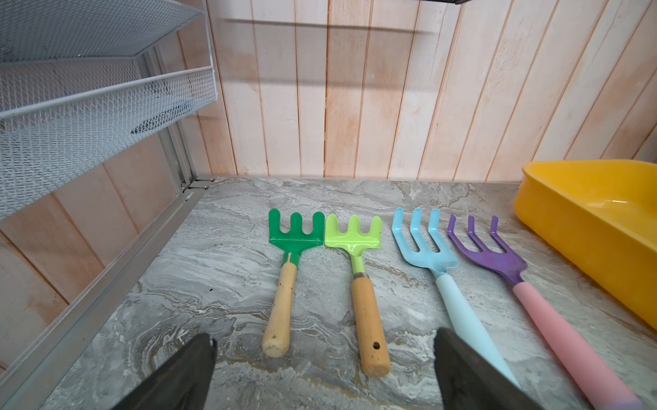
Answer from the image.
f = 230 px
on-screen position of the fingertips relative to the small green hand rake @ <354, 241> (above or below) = Below.
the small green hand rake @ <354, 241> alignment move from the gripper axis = Right 4.0 cm, down 7.7 cm.
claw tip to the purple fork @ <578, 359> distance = 22.8 cm.
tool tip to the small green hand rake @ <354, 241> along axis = 18.1 cm.
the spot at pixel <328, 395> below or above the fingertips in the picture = Below.
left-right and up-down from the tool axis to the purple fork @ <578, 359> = Right 20.3 cm, down 9.3 cm.
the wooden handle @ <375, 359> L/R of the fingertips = Right.
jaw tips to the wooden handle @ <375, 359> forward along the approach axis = 4.6 cm.
